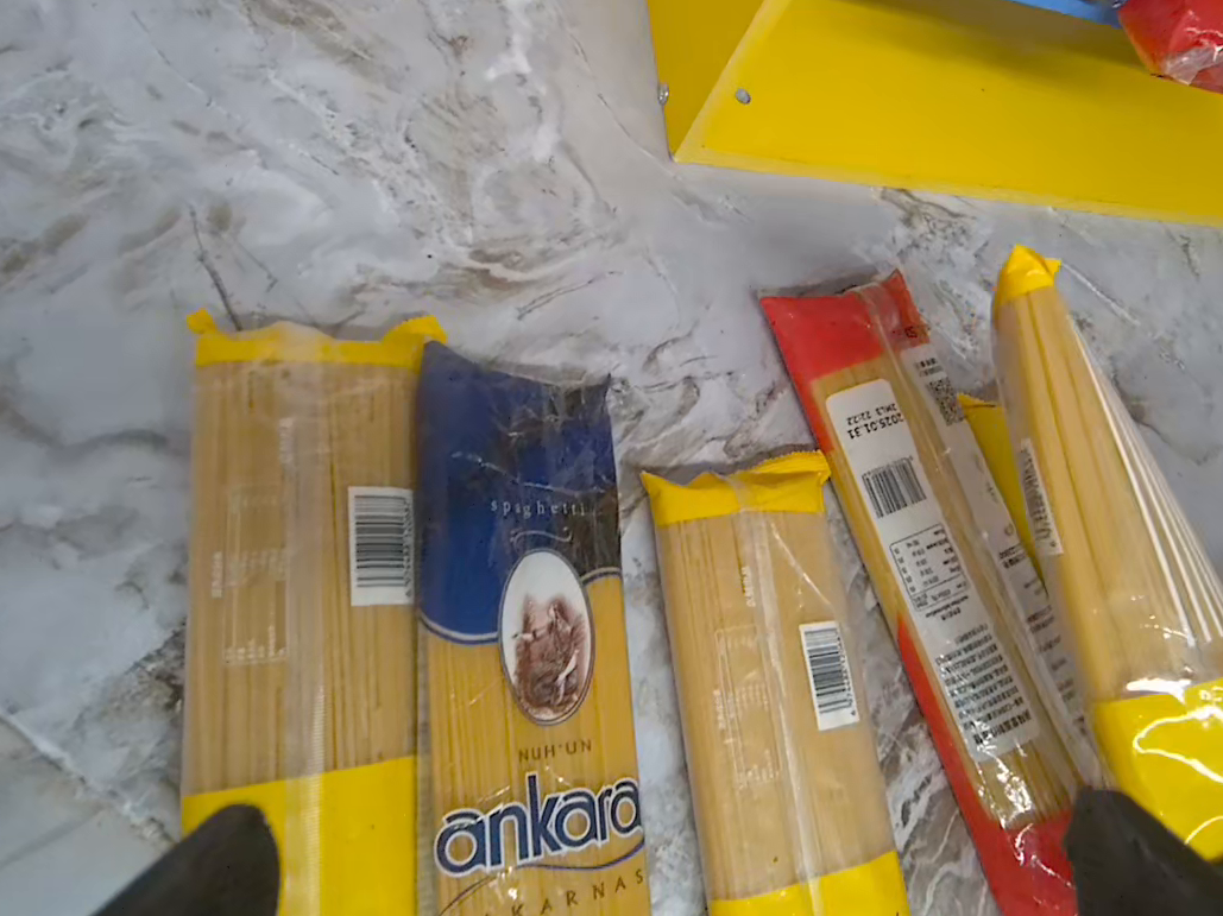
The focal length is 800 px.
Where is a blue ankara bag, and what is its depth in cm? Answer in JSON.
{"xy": [542, 696], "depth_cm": 27.8}
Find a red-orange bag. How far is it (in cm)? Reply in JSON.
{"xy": [925, 558], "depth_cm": 36.8}
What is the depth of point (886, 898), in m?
0.308
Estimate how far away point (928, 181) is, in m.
0.478
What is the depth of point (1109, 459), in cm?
28.9
